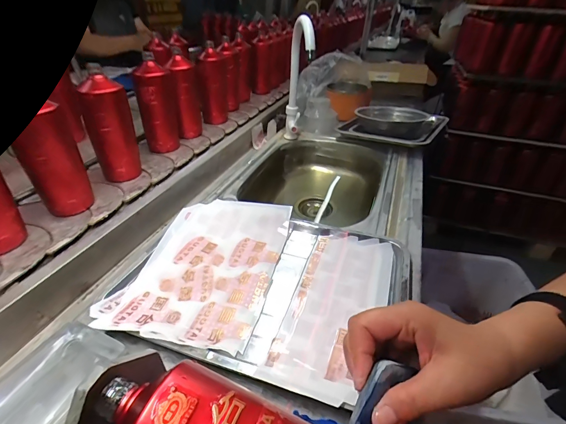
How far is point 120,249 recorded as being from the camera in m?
0.53

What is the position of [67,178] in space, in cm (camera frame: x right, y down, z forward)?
(-36.0, -5.6, 53.3)

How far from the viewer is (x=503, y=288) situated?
3.724ft

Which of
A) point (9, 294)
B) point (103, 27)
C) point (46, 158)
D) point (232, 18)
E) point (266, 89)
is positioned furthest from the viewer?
point (232, 18)

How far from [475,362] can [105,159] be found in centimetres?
66.8

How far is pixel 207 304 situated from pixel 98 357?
0.449 ft

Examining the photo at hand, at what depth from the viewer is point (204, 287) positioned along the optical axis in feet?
1.48

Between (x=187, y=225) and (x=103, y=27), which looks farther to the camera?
(x=103, y=27)

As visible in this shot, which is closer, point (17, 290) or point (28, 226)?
point (17, 290)

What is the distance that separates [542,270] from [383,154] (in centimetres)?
142.7

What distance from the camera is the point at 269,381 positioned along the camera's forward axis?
0.32 meters

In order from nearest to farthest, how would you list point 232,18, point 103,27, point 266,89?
point 266,89 < point 103,27 < point 232,18

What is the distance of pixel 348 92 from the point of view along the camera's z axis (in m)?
1.03

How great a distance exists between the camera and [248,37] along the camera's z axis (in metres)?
1.44

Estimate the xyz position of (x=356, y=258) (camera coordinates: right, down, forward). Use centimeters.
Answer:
(11.6, 7.3, 50.3)

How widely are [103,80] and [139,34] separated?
52.84 inches

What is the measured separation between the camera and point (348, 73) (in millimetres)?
1099

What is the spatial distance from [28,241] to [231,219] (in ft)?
1.04

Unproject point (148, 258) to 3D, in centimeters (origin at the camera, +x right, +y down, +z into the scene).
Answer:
(-20.6, 7.2, 49.3)

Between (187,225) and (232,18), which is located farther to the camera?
(232,18)

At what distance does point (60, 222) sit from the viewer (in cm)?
54.5

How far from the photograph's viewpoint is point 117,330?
36.8 cm

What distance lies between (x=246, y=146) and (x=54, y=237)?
0.55 m
